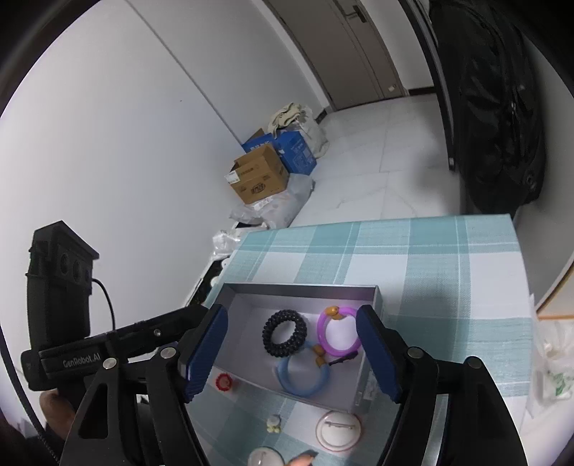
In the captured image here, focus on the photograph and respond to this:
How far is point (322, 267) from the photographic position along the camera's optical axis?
0.913 feet

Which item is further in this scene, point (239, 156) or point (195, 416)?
point (239, 156)

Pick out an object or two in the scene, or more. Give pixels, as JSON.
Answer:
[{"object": "hair ties", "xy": [267, 337]}]

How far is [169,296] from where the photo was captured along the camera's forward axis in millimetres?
922

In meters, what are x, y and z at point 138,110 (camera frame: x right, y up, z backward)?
(-0.718, 0.648, -0.691)

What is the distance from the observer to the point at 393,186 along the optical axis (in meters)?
0.916

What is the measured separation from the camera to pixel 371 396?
0.143 meters

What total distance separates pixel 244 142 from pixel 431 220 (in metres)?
1.290

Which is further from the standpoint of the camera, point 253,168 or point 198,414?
point 253,168

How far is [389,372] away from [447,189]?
0.953 metres

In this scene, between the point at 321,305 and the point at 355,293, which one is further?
the point at 321,305

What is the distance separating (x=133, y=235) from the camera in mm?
778

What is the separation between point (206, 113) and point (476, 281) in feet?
4.383

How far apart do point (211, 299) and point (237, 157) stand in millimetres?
1089

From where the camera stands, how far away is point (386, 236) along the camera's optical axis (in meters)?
0.256

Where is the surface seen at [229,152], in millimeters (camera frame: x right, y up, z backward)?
(-365, 560, -1161)

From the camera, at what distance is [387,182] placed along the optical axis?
37.32 inches

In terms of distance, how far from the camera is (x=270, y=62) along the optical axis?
4.528 feet
